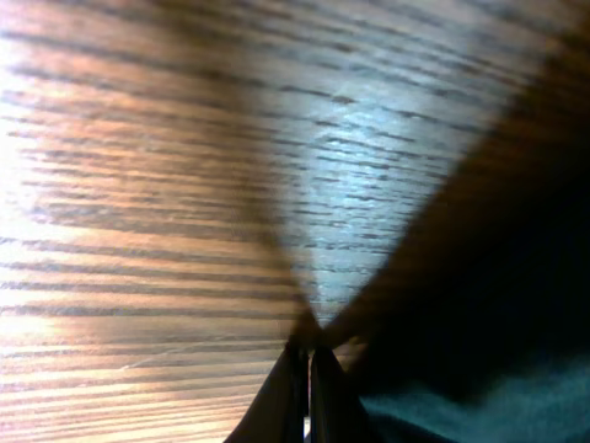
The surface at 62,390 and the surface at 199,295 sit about five centimetres from each other.
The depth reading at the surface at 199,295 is seven centimetres.
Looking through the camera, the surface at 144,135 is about four centimetres away.
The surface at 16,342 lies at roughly seven centimetres from the camera.
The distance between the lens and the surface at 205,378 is ten centimetres.
